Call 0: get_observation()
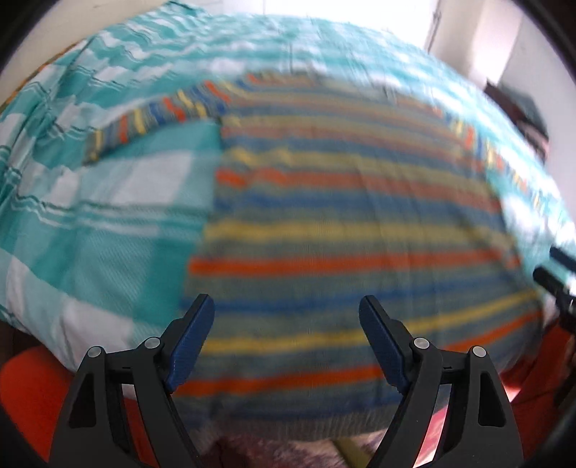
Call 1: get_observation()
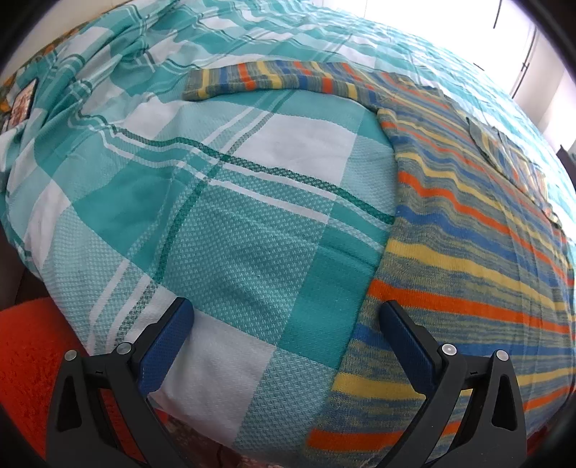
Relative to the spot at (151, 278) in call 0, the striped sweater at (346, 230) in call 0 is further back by 0.028 meters.
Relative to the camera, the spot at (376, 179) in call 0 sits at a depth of 0.195 meters.
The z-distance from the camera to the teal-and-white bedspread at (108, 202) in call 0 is 0.168 meters.
